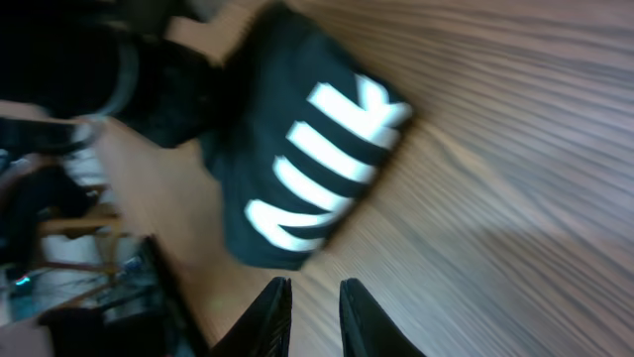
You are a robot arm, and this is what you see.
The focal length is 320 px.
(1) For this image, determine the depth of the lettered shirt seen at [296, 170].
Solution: roughly 237 millimetres
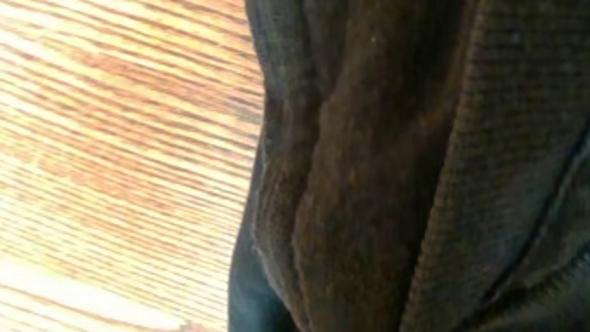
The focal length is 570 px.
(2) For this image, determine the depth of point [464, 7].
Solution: roughly 102 millimetres
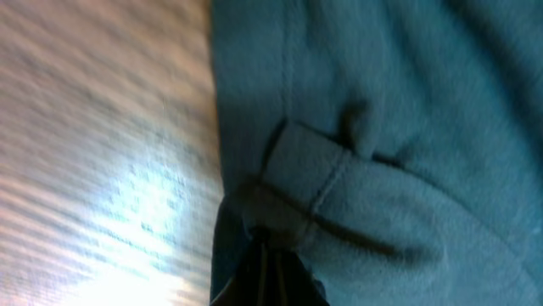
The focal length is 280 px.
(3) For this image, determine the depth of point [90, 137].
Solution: roughly 86 millimetres
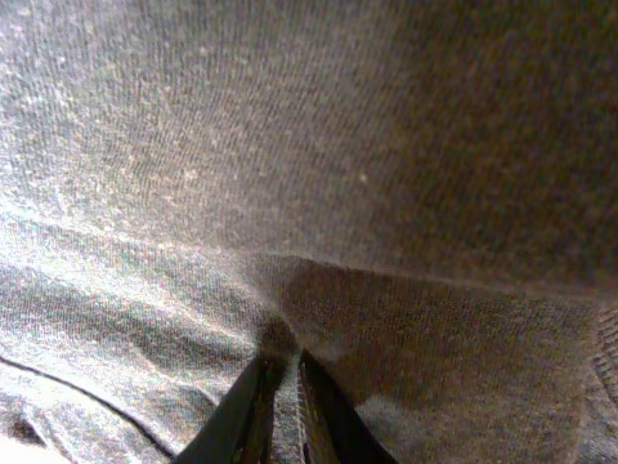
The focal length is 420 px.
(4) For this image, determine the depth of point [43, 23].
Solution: roughly 69 millimetres
